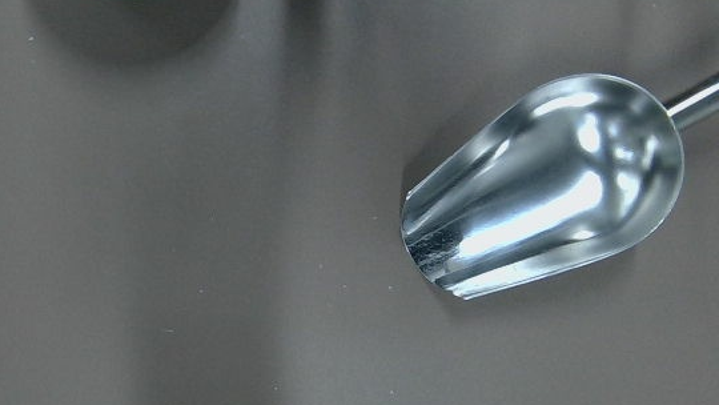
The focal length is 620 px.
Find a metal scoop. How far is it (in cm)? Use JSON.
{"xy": [573, 176], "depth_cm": 33.6}
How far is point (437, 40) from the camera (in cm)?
36.5
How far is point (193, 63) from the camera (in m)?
0.38
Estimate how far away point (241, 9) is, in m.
0.37
